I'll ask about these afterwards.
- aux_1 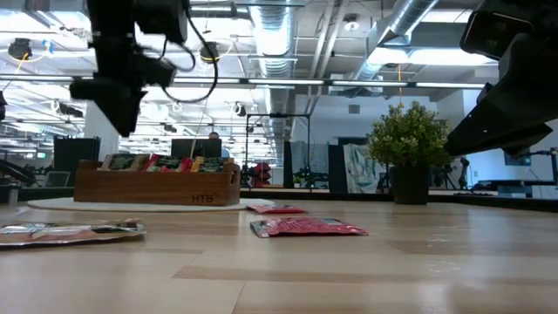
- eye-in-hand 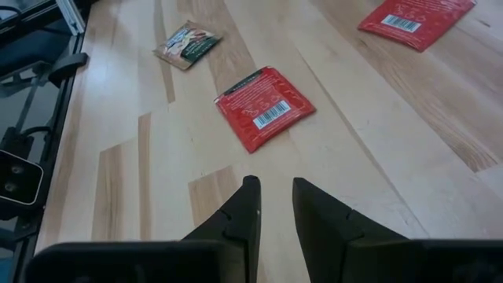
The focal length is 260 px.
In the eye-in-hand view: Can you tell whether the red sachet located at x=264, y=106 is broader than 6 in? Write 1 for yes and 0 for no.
0

